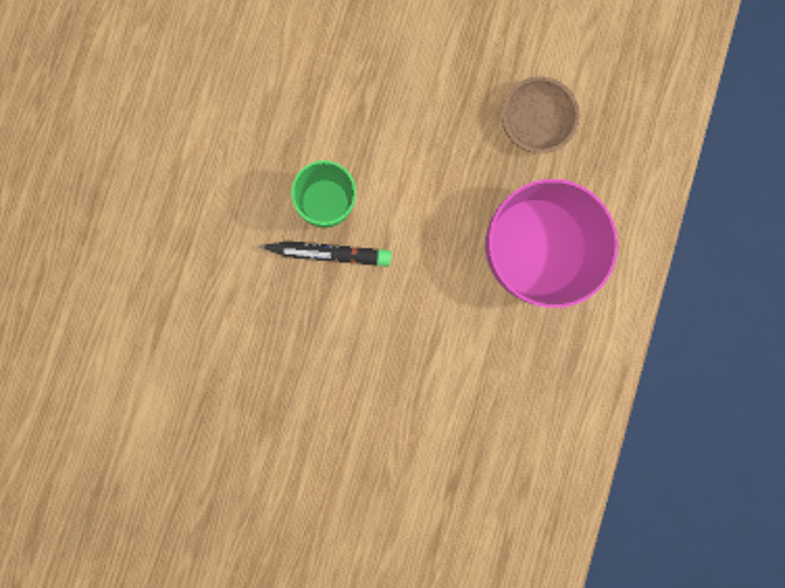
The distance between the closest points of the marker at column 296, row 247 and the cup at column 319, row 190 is 16 mm.
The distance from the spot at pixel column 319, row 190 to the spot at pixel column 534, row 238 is 225 mm.
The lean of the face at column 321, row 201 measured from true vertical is 90 degrees.
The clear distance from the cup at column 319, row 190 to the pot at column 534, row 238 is 130 mm.
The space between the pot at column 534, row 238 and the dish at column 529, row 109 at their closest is 37 mm.
